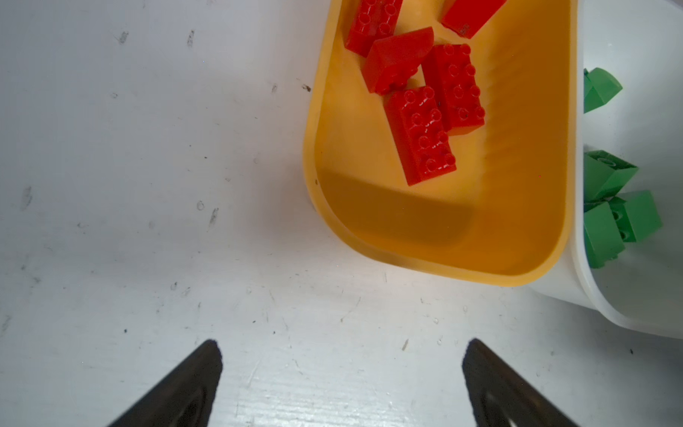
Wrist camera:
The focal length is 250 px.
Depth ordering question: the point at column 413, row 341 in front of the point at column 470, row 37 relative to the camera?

yes

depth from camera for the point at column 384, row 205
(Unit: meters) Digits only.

0.19

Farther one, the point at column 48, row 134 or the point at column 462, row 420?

point at column 462, row 420

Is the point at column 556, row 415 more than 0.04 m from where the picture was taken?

yes

